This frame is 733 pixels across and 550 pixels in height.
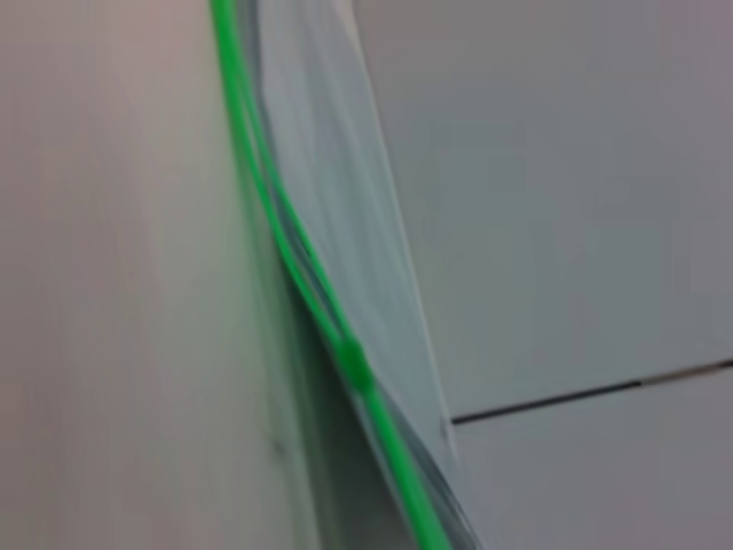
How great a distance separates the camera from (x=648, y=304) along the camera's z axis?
413 mm

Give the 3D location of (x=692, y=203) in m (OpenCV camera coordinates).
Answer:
(0.191, -0.044, 0.420)

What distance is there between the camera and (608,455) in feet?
1.31

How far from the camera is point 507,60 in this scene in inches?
18.25

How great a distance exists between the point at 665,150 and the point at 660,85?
43 mm

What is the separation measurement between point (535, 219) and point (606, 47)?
0.398 feet

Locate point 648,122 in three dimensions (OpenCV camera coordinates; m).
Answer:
(0.170, -0.096, 0.434)

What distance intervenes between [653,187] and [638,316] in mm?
80

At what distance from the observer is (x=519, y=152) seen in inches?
17.64

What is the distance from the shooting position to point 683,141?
428 millimetres

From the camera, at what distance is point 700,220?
418 millimetres

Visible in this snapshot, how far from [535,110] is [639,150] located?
0.07 meters

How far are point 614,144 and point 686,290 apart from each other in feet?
0.33

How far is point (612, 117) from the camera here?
440mm

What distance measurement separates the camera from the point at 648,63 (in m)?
0.44

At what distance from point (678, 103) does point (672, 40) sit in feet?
0.14

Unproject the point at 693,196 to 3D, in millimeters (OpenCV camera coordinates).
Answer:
(192, -48, 421)

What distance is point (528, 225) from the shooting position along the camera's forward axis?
1.436ft
